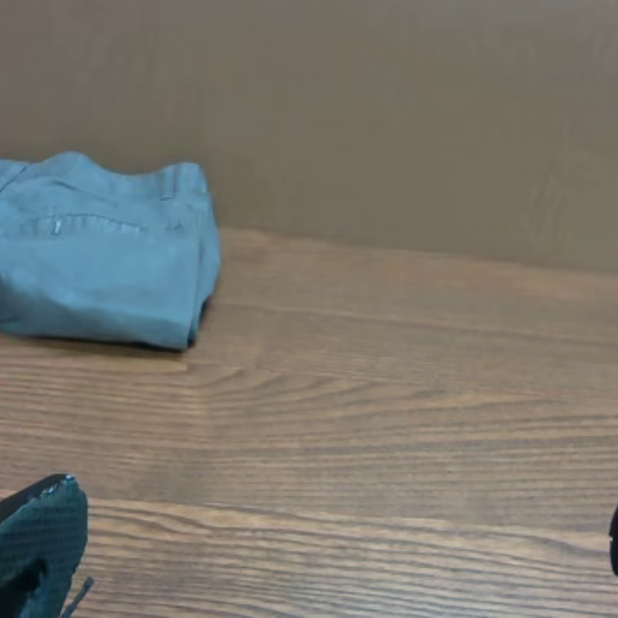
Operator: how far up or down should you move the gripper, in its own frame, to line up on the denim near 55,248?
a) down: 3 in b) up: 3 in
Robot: a) down: 3 in
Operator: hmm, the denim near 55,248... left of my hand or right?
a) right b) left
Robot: b) left
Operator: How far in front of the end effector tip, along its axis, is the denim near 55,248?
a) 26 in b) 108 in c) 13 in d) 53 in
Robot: c) 13 in
